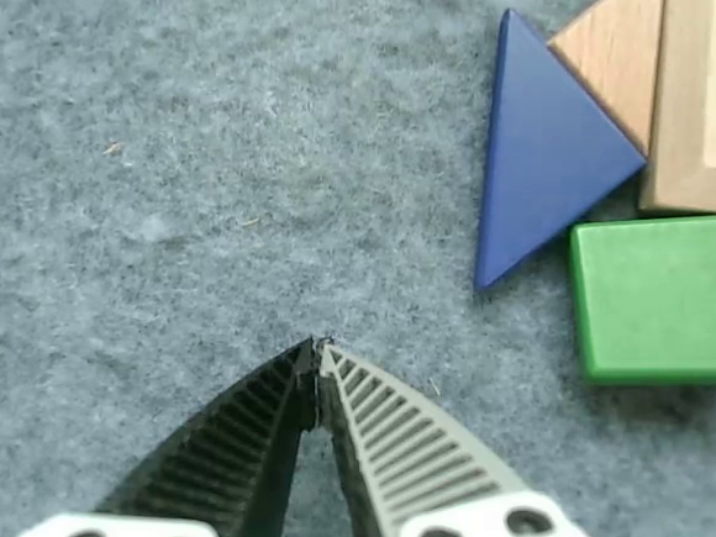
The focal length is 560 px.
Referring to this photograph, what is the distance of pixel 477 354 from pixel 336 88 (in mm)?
73

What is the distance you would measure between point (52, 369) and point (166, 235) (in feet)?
0.144

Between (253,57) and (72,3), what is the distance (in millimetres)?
52

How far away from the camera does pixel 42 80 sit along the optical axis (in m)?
0.144

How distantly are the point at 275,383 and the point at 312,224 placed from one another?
0.041 m

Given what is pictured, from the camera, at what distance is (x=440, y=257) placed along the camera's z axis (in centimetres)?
13.3

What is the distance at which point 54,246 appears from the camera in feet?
0.460

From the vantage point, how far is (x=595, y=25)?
12.7cm

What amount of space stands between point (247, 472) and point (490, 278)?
66 mm

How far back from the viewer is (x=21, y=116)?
14.4 cm

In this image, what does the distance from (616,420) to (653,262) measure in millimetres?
37

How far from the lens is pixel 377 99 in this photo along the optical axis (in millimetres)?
137

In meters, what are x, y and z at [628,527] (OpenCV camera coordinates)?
(0.060, 0.057, 0.125)

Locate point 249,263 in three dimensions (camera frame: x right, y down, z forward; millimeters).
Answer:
(-26, -1, 136)

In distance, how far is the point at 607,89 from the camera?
0.125 m

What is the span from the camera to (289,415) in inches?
4.21

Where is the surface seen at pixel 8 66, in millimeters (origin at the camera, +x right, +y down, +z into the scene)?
(-92, -53, 146)

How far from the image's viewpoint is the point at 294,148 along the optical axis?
0.137 m

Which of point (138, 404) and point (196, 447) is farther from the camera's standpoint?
point (138, 404)

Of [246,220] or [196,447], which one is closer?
[196,447]
